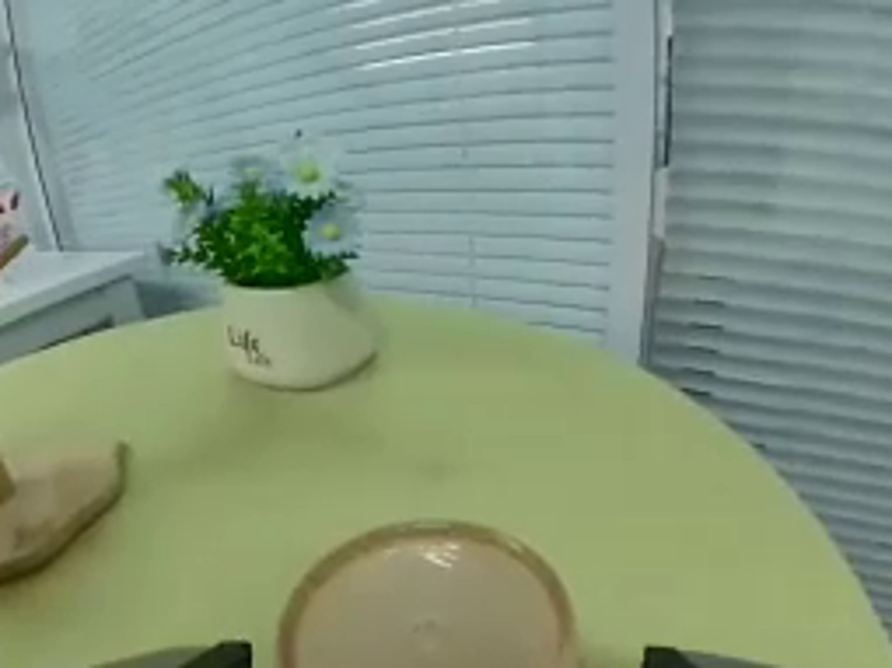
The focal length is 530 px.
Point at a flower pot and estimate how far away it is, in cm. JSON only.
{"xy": [306, 334], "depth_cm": 37.1}
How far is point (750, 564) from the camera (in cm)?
20.7
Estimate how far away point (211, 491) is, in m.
0.283
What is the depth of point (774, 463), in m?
0.463
